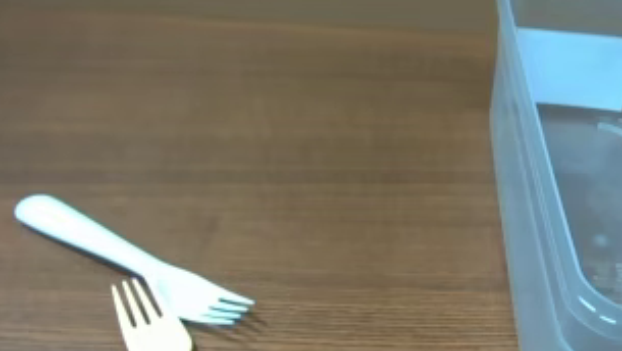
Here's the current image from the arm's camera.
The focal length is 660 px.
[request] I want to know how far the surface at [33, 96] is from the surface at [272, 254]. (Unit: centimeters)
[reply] roughly 23.8 cm
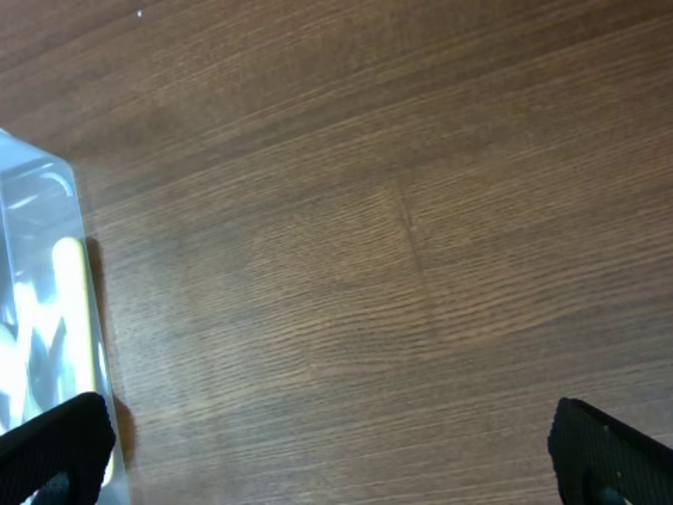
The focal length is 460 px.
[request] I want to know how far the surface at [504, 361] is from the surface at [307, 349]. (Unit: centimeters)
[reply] roughly 10.8 cm
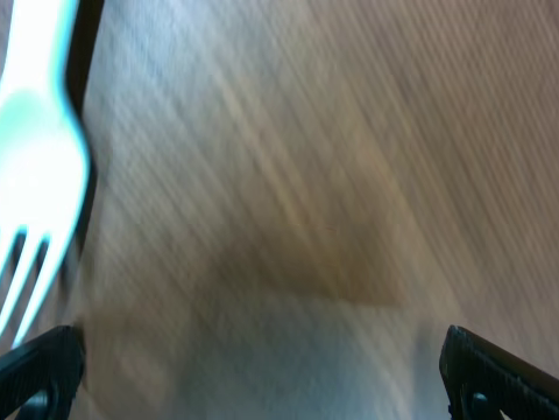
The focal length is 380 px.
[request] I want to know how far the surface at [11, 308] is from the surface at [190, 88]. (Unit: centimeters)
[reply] roughly 7.3 cm
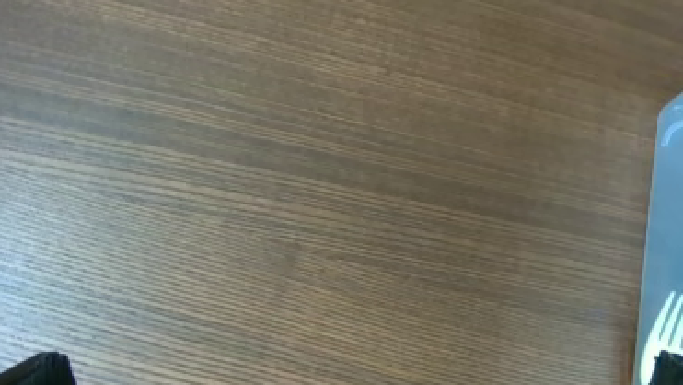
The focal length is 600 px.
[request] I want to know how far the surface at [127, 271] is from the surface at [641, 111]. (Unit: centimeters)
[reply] roughly 27.7 cm
